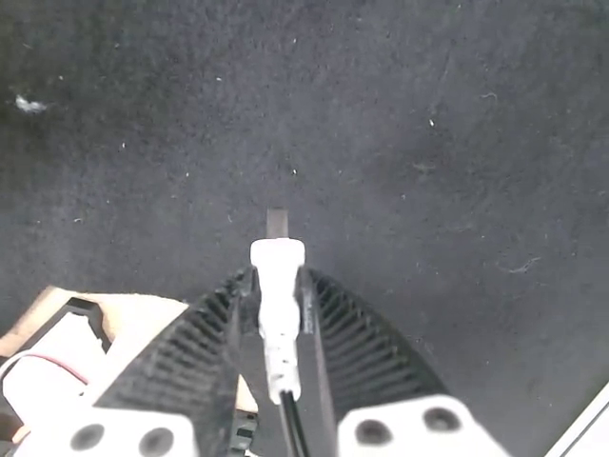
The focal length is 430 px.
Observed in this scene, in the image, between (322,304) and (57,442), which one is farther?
(322,304)

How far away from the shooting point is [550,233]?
19.0 centimetres

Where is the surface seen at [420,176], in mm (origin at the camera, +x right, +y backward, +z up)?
(50, -180, 19)

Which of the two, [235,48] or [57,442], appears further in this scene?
[235,48]

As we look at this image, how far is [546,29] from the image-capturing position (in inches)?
6.15

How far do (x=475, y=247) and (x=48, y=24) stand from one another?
0.192m

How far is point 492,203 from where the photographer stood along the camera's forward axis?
18.4 centimetres

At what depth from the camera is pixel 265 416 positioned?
0.799 ft

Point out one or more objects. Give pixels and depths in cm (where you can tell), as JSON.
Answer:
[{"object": "prong", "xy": [277, 222]}, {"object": "white two-prong plug", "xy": [277, 305], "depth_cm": 12.4}]

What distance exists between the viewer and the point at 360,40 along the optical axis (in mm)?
158

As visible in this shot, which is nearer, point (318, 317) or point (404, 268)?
point (318, 317)

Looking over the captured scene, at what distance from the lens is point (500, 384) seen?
0.227 m

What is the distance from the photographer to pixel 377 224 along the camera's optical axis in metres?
0.189

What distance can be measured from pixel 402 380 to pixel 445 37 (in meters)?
0.126

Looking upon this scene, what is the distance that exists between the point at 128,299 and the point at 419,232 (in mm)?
143

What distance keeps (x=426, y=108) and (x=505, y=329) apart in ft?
0.388

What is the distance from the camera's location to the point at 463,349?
217 mm

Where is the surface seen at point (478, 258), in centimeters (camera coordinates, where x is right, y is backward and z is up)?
(8.1, -19.5, -1.7)
